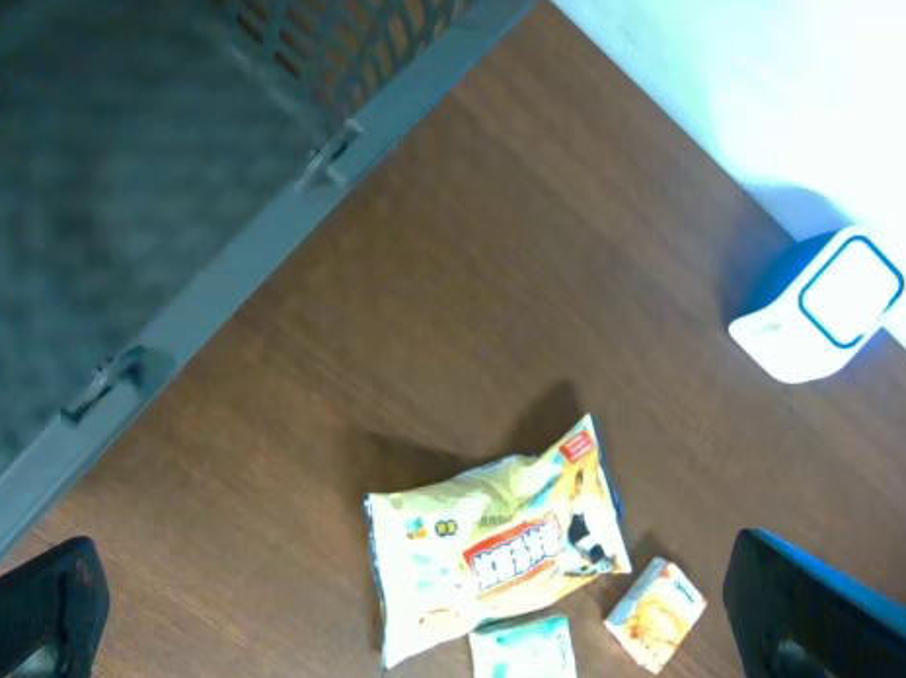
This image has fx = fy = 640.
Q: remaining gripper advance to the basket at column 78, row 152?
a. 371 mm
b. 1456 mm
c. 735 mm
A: a.
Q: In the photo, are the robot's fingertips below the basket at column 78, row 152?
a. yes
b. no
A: a.
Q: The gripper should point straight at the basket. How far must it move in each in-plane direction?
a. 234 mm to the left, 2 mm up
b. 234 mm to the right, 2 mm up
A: a.
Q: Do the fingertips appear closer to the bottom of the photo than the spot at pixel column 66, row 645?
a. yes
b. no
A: b.
